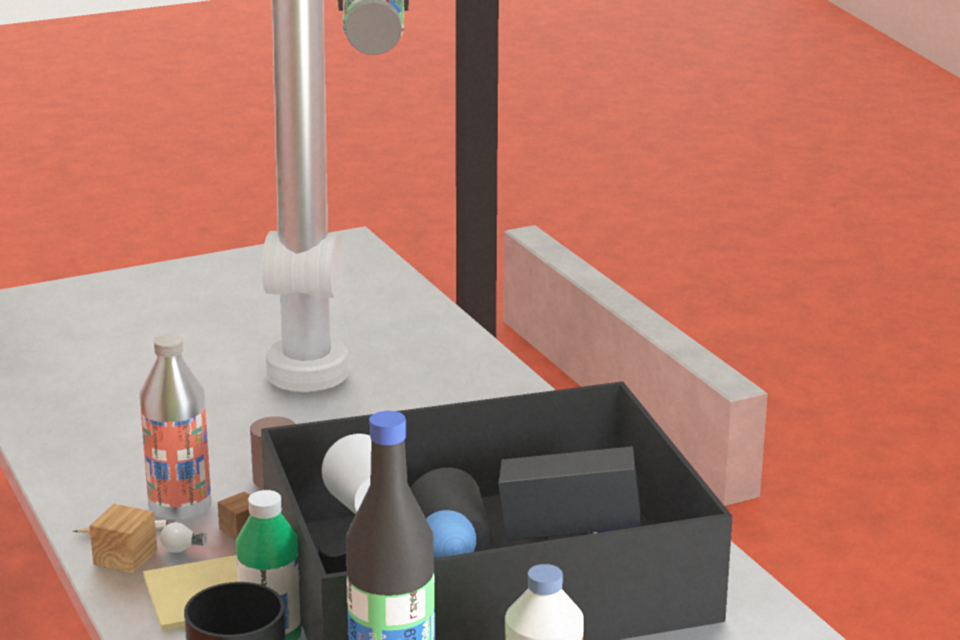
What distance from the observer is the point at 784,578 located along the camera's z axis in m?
3.079

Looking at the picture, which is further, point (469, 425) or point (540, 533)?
point (469, 425)

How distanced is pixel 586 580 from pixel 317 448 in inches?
13.93

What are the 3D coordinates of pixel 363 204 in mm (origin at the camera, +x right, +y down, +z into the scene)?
(-285, -283, 4615)

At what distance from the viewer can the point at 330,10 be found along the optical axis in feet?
20.444

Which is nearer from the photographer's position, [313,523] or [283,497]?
[283,497]

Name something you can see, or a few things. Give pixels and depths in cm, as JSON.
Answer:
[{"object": "bottle", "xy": [544, 609], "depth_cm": 164.1}, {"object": "bulb", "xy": [180, 538], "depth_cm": 194.4}]

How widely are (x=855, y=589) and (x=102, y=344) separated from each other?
52.16 inches

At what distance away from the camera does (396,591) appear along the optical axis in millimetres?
1613

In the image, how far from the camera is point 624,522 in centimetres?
186.3

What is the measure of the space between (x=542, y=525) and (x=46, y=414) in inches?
27.30

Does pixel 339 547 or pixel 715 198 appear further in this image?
pixel 715 198

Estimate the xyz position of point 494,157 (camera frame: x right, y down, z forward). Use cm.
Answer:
(2.7, -30.8, 357.0)

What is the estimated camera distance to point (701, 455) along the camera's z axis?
332.3cm

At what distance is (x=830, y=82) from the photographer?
5530mm

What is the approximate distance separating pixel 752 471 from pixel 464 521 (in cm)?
155.6

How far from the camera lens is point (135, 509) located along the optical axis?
194.6 centimetres

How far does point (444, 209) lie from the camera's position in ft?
15.045
